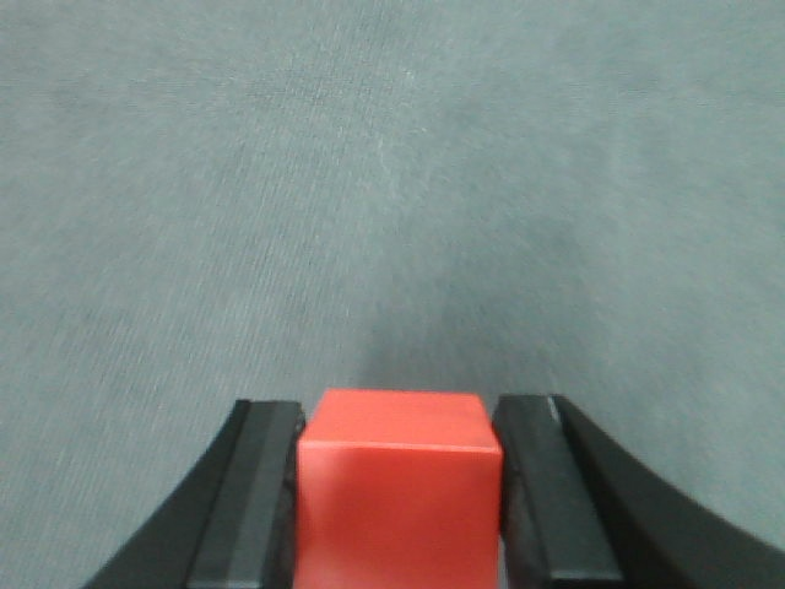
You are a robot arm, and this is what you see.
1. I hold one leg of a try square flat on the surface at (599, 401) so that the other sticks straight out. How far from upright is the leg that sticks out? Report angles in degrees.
About 0 deg.
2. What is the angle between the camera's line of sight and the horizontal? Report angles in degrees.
About 72 deg.
